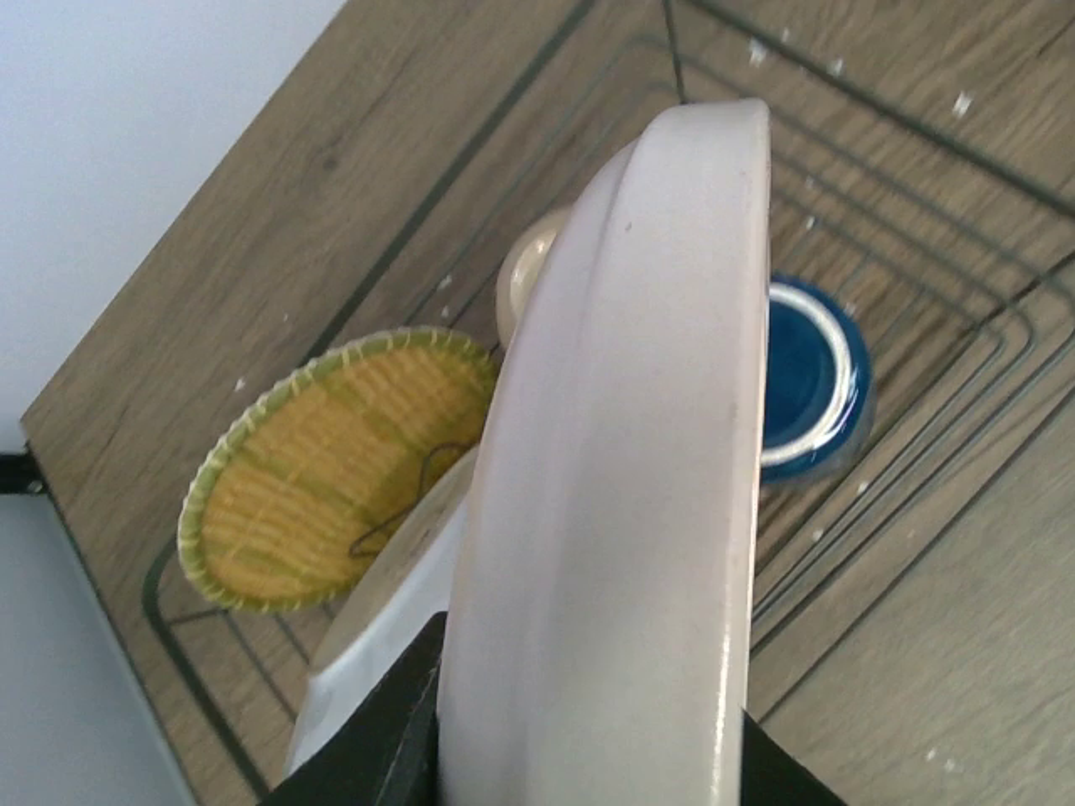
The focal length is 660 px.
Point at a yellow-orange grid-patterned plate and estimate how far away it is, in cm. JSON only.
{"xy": [319, 462], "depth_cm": 32.0}
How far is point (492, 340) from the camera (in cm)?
41.9
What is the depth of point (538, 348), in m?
0.077
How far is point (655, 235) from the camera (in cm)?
7.5
